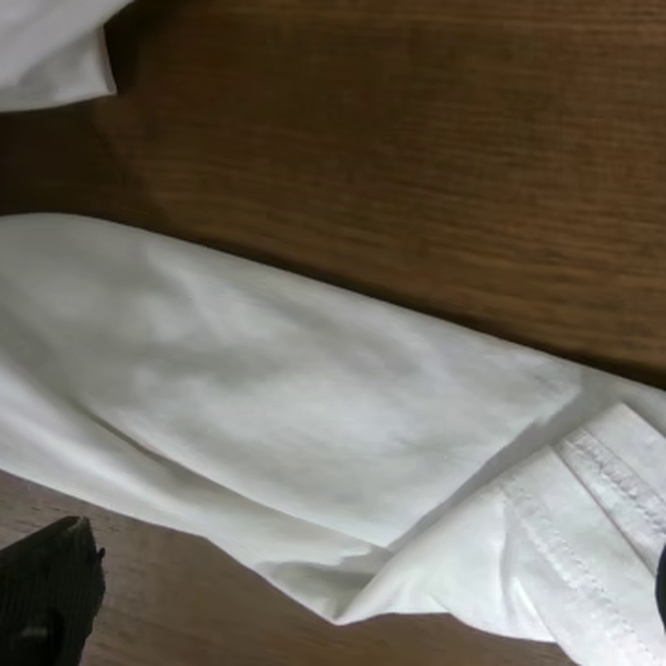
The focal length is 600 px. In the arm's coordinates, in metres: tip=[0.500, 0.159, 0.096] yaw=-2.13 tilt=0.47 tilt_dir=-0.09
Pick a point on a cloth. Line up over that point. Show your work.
Cloth: at (419, 468)
Going straight down, the gripper lands at: (451, 436)
Offset right in the picture ≈ -0.011 m
Offset up in the picture ≈ -0.011 m
Picture right, in the arm's axes = (cos(yaw), sin(yaw)) = (cos(-2.13), sin(-2.13)) = (-0.531, -0.848)
Picture up, in the arm's axes = (-sin(yaw), cos(yaw)) = (0.848, -0.531)
Move = offset right × picture right + offset up × picture up = -0.011 × (-0.531, -0.848) + (-0.011) × (0.848, -0.531) = (-0.003, 0.015) m
Target = tip + move = (0.500, 0.159) + (-0.003, 0.015) = (0.497, 0.174) m
Length of the move = √((-0.003)² + 0.015²) = 0.015 m
Lined up already (within 0.02 m)? 0.015 < 0.02, so yes
